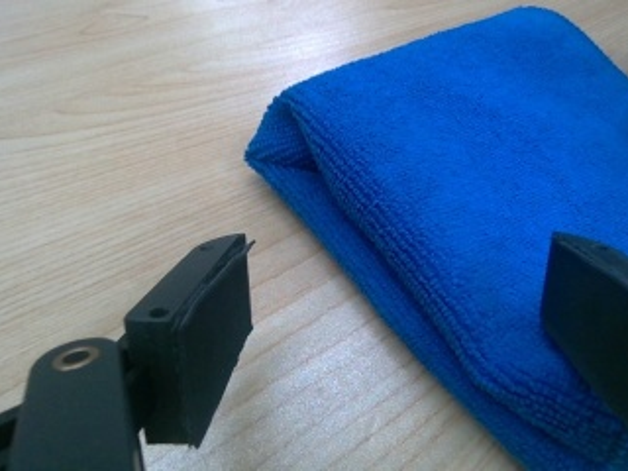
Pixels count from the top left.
Operator: Tell me the distance between the surface at column 120, row 46 and the cloth at column 524, row 197. Answer in a sentence.
Robot: The segment joining the surface at column 120, row 46 and the cloth at column 524, row 197 has a length of 7.5 inches.
Operator: Camera distance of the cloth at column 524, row 197? Answer in a sentence.
Robot: The z-distance from the camera to the cloth at column 524, row 197 is 5.1 inches.
Operator: Say the depth of the surface at column 434, row 38. Answer in a sentence.
Robot: The picture puts the surface at column 434, row 38 at a depth of 6.5 inches.
Operator: distance camera the surface at column 120, row 46
Answer in a sentence.
Robot: The surface at column 120, row 46 appears at a camera distance of 8.1 inches.
Operator: From this vantage point, how far off is the surface at column 418, row 163? Answer in a sentence.
Robot: In camera coordinates, the surface at column 418, row 163 has a depth of 5.1 inches.
Operator: How far away does the surface at column 503, row 279 sit from the point where this was shot? Answer in a sentence.
Robot: From where the picture was taken, the surface at column 503, row 279 is about 3.8 inches away.
